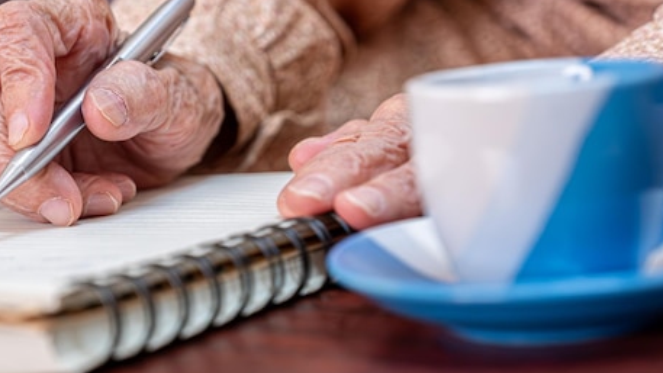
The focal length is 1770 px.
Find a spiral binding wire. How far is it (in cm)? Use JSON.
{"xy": [211, 277], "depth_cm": 61.8}
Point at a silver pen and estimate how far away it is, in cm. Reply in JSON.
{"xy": [71, 109], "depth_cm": 75.9}
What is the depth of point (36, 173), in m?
0.750
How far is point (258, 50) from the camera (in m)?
0.991
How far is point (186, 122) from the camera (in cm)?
84.9
